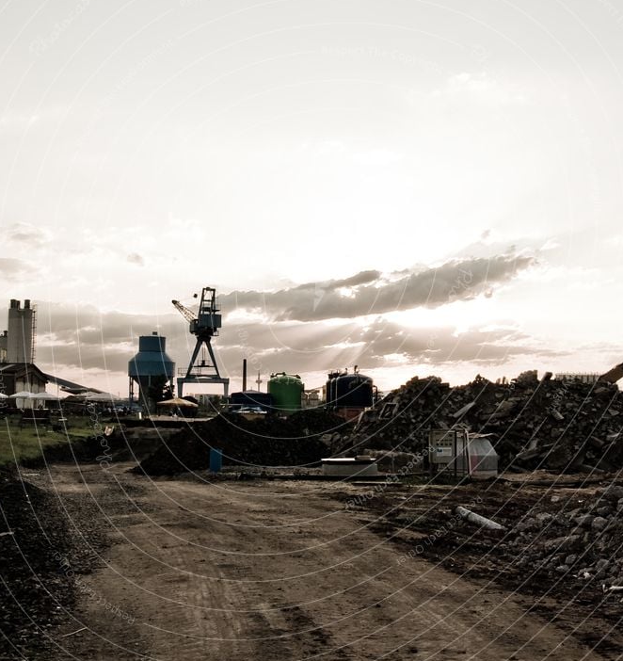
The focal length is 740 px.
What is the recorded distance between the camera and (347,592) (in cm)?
1262

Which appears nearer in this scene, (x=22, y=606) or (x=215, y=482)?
(x=22, y=606)

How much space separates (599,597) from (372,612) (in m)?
4.15

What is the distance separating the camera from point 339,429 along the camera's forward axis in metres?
48.7

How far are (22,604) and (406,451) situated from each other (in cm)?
3083

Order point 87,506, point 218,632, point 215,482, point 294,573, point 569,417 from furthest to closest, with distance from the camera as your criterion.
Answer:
point 569,417, point 215,482, point 87,506, point 294,573, point 218,632

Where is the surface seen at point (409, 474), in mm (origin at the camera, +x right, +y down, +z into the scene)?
(4283, 6241, 32495)

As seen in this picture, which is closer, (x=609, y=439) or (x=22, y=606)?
(x=22, y=606)

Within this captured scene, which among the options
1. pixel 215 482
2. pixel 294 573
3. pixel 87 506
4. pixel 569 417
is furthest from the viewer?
pixel 569 417

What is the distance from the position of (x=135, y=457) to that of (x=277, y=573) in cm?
3023

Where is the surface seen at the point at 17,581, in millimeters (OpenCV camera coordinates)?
(-4951, 4223, 12736)

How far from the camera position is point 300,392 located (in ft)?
255

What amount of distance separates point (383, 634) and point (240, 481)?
869 inches

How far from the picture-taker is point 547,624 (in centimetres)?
1092

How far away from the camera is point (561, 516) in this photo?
17897mm

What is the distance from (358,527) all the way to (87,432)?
107 ft

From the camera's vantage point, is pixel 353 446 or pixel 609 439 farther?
pixel 353 446

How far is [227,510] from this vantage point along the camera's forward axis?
2240cm

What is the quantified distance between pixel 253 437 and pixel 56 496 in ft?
65.6

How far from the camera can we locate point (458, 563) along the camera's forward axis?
15113 mm

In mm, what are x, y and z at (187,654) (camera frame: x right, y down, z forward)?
(-1540, 4038, 9411)

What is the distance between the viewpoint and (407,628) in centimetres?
1054

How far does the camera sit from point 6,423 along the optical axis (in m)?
47.4
